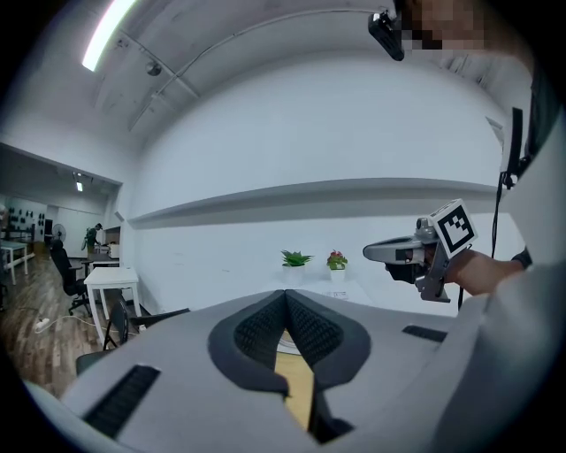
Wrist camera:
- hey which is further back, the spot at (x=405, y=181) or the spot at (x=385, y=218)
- The spot at (x=385, y=218)
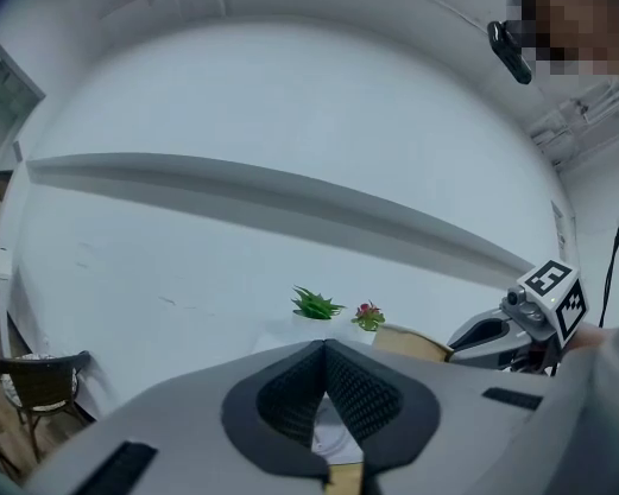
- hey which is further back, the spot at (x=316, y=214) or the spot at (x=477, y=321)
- The spot at (x=316, y=214)
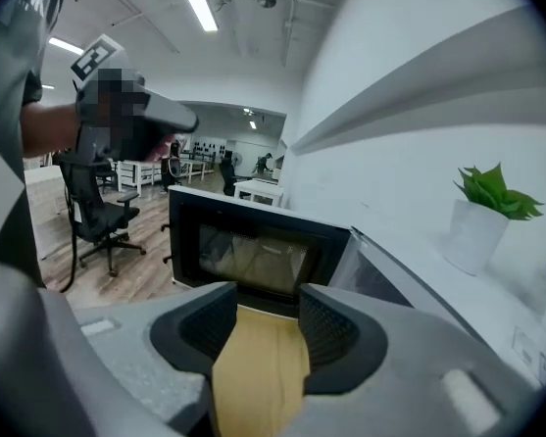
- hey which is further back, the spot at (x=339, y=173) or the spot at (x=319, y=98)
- The spot at (x=319, y=98)
